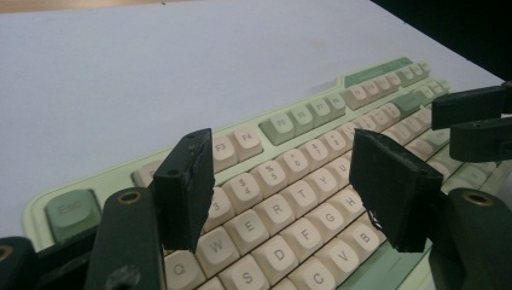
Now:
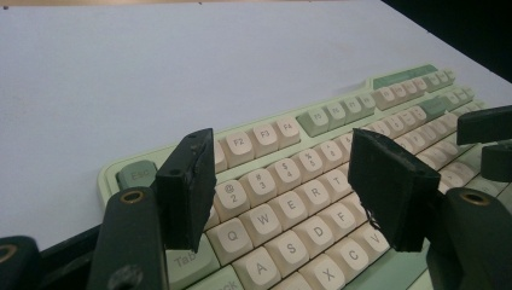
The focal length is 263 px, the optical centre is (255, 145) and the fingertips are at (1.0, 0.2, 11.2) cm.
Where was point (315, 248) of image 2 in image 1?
[304, 252]
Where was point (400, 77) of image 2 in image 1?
[373, 73]
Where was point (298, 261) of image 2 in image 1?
[287, 267]
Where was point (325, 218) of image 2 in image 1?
[313, 219]
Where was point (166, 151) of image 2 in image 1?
[113, 172]
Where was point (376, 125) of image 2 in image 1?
[345, 127]
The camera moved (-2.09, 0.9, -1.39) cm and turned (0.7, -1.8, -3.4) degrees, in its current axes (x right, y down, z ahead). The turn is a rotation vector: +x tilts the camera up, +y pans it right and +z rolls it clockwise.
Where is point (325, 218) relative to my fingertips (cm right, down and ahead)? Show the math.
In image 1: (313, 219)
Lens distortion: small
With the camera's turn undone = (313, 219) rotated by (-0.7, 1.8, 3.4) degrees = (317, 227)
Shift in y = 227 − 218 = 9 px, too small to triangulate
Depth ≈ 14.5 cm
Right of the camera = (x − centre x) × depth / focal length = (325 − 255) × 14.5 / 263 = 3.9 cm
Down from the camera = (y − centre y) × depth / focal length = (218 − 145) × 14.5 / 263 = 4.0 cm
From the fingertips = (right, down, depth) − fingertips = (3.9, 4.0, 14.5) − (1.0, 0.2, 11.2) = (2.9, 3.8, 3.3) cm
Would closing now pinch that exact spot? no
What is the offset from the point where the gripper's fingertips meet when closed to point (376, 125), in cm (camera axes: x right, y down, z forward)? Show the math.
In image 1: (345, 127)
Lens distortion: small
With the camera's turn undone = (345, 127) rotated by (-0.7, 1.8, 3.4) degrees = (355, 136)
Shift in x = 355 − 376 = -21 px
Pixels from centre = 355 − 255 = 100 px
Depth = (focal length × move right − pixels from centre × move ahead) / shift = (263 × (-2.09) − 100 × (-1.39)) / (-21) = (-549.67 − (-139)) / (-21) = -410.67 / (-21) = 19.6 cm
Right of the camera = (x − centre x) × depth / focal length = (376 − 255) × 19.6 / 263 = 9.0 cm
Down from the camera = (y − centre y) × depth / focal length = (125 − 145) × 19.6 / 263 = -1.5 cm
From the fingertips = (right, down, depth) − fingertips = (9.0, -1.5, 19.6) − (1.0, 0.2, 11.2) = (8.0, -1.7, 8.4) cm
Would closing now pinch that exact spot? no
